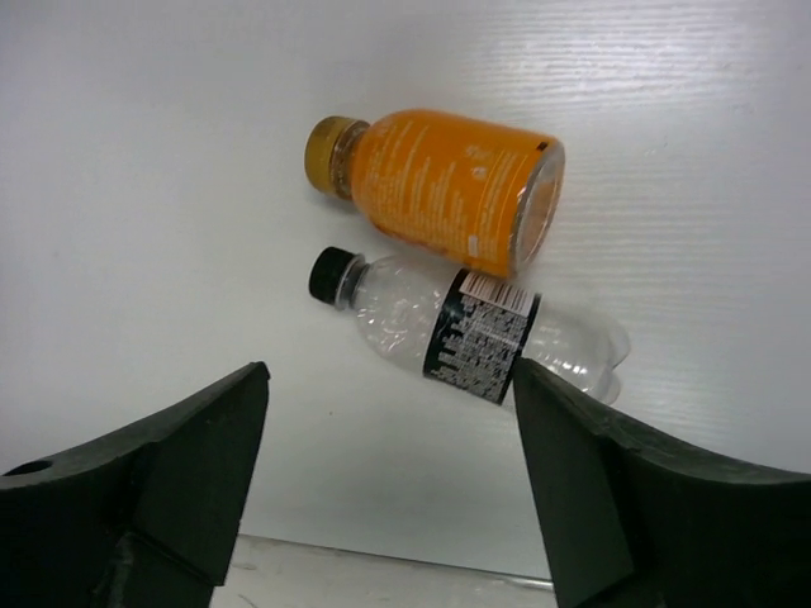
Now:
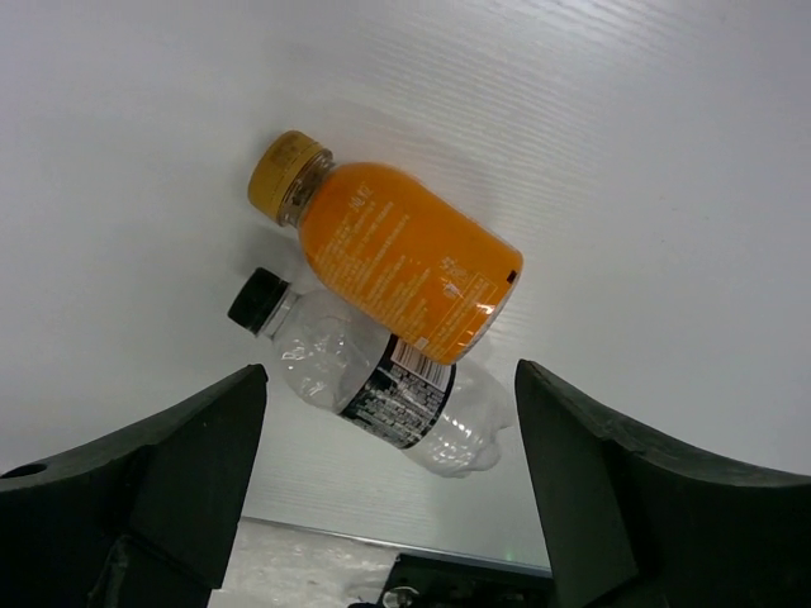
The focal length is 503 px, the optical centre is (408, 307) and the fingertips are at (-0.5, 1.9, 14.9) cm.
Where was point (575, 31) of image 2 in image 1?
out of view
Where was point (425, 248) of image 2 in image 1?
[447, 144]
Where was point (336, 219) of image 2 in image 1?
[368, 151]
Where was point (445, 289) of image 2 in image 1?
[474, 173]
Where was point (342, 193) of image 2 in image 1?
[371, 132]
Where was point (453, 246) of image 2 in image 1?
[473, 134]
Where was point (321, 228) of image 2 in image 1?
[358, 167]
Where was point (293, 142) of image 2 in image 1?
[332, 119]
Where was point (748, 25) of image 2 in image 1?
out of view
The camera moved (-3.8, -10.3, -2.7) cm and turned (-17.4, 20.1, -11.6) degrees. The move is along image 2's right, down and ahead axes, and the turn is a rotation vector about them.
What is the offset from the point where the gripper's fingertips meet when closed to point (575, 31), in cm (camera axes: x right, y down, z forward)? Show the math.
In image 1: out of view, so can't triangulate
Depth by eye ≈ 22.7 cm
Right of the camera ≈ 7.7 cm
Down from the camera ≈ -12.7 cm
From the fingertips = (right, down, depth) - fingertips = (7.7, -12.7, 22.7) - (-0.5, 1.9, 14.9) = (8.2, -14.6, 7.8) cm
Between the fingers? no
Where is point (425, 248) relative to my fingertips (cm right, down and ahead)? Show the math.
In image 1: (447, 144)
Lens distortion: small
Corrected for the turn = (447, 144) rotated by (17.4, -20.1, 11.6) degrees = (315, -63)
Shift in y = -63 - 248 = -311 px
Pixels from centre = -63 - 307 = -370 px
Depth = (focal length * move down - pixels from centre * move ahead) / shift = (503 * (-10.3) - (-370) * (-2.7)) / (-311) = (-5180.9 - 999) / (-311) = -6179.9 / (-311) = 19.9 cm
Right of the camera = (x - centre x) * depth / focal length = (425 - 408) * 19.9 / 503 = 0.7 cm
Down from the camera = (y - centre y) * depth / focal length = (248 - 307) * 19.9 / 503 = -2.3 cm
From the fingertips = (right, down, depth) - fingertips = (0.7, -2.3, 19.9) - (-0.5, 1.9, 14.9) = (1.2, -4.2, 5.0) cm
Between the fingers? no
